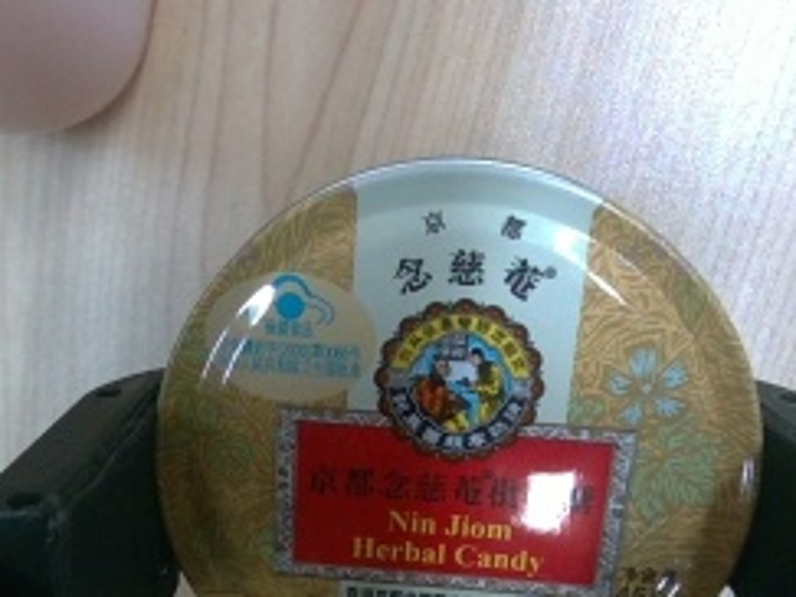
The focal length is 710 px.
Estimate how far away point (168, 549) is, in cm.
9.0
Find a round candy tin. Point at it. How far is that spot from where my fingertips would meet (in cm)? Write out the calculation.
Where the fingertips would meet: pixel (434, 441), depth ~ 11.4 cm
Round candy tin: pixel (463, 411), depth ~ 7.9 cm
Ahead = object depth - fingertip depth = 7.9 - 11.4 = -3.5 cm
Right of the fingertips ~ 0.0 cm
Down from the fingertips ~ -0.6 cm
Total distance = sqrt(ahead**2 + right**2 + down**2) = sqrt((-3.5)**2 + 0.0**2 + (-0.6)**2) = 3.6 cm
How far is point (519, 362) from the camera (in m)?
0.08
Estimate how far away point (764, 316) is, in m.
0.13
